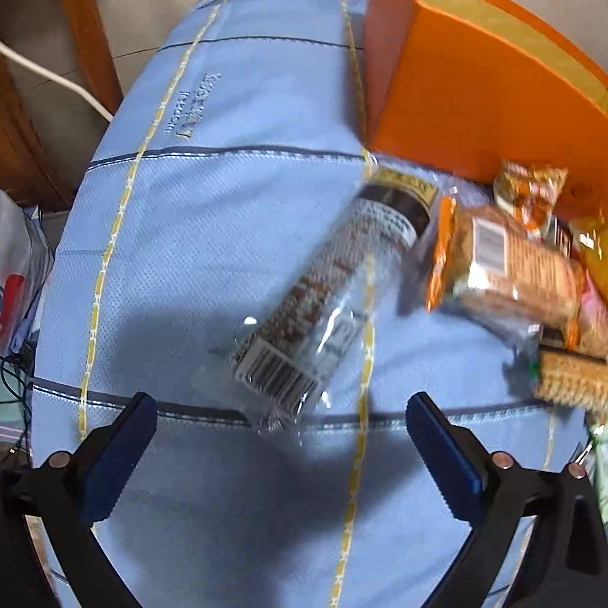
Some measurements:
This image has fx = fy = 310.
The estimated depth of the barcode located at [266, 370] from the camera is five inches.
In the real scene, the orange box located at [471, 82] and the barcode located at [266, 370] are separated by seven inches, point to point.
